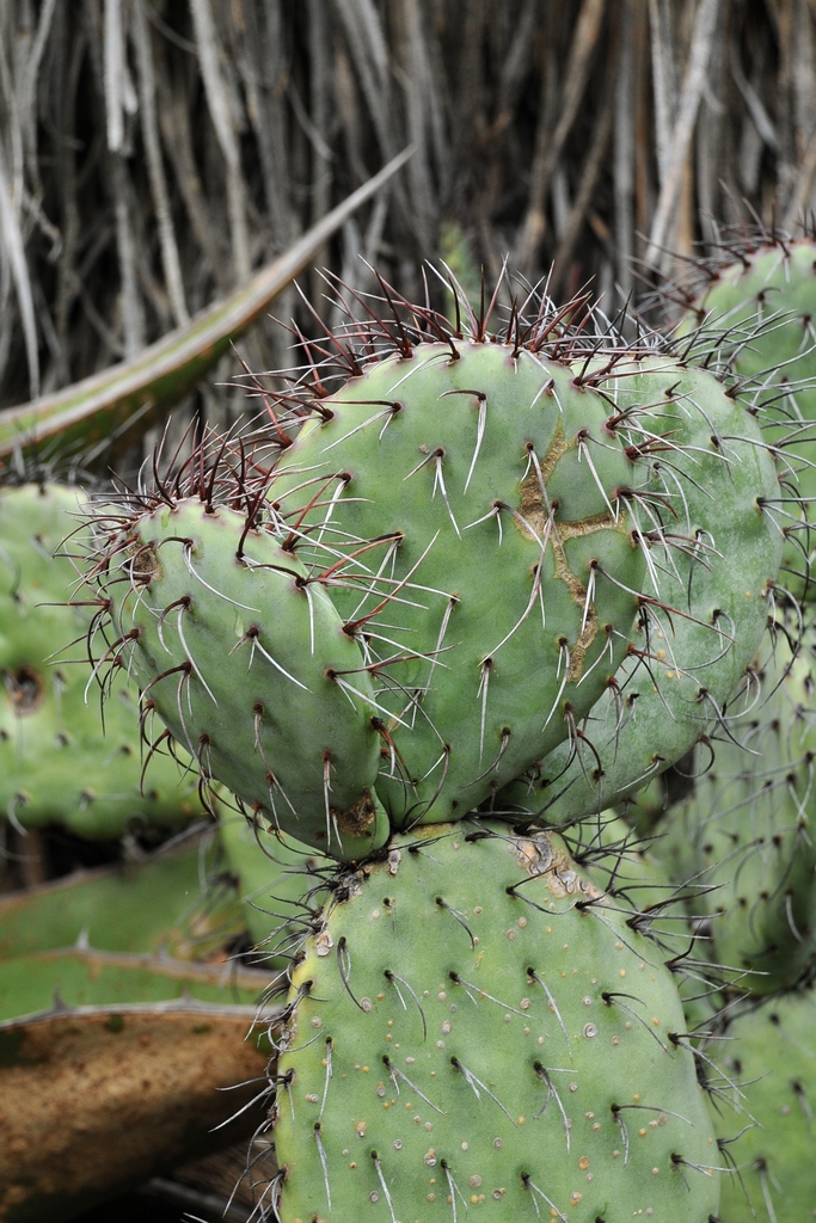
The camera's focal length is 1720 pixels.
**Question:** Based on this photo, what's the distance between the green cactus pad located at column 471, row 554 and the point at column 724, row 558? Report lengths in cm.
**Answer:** 14.7

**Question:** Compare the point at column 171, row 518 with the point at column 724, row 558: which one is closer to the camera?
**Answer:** point at column 171, row 518

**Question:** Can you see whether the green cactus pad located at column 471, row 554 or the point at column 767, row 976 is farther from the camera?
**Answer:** point at column 767, row 976

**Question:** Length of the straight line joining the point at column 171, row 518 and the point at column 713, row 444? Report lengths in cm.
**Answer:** 25.7

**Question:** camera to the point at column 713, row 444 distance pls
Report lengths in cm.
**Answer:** 74.5

